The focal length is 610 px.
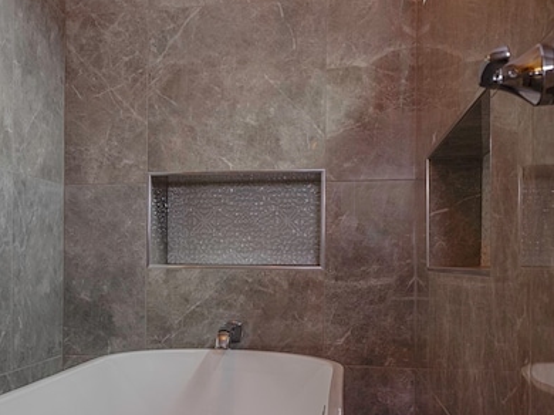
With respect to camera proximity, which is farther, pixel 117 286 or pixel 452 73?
pixel 117 286

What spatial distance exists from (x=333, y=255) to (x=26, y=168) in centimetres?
112

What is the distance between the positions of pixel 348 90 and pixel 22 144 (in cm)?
117

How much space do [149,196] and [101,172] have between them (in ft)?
0.70

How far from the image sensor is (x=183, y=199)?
2447 millimetres

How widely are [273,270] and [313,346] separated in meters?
0.31

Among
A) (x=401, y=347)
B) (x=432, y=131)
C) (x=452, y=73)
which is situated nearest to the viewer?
(x=452, y=73)

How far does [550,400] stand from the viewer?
0.75 meters

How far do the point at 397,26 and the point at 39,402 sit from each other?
1737mm

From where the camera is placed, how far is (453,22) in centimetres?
153

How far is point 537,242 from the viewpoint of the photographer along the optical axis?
0.83 meters

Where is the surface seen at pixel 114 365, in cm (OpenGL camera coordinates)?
(-54, -52, -193)

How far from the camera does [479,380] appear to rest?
1171mm

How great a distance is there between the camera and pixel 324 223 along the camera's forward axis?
223 centimetres

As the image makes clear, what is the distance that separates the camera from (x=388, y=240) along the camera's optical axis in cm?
222

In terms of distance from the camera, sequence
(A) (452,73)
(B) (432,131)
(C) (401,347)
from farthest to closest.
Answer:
(C) (401,347)
(B) (432,131)
(A) (452,73)

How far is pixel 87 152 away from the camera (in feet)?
7.60

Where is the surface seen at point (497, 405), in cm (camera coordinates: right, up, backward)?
(36, -33, -103)

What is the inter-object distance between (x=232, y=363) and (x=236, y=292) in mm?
279

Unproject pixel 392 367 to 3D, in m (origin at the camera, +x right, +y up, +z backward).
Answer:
(0.41, -0.57, -2.18)

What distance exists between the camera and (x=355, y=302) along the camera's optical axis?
2.21m

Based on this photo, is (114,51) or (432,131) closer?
(432,131)

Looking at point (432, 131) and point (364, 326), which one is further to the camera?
point (364, 326)
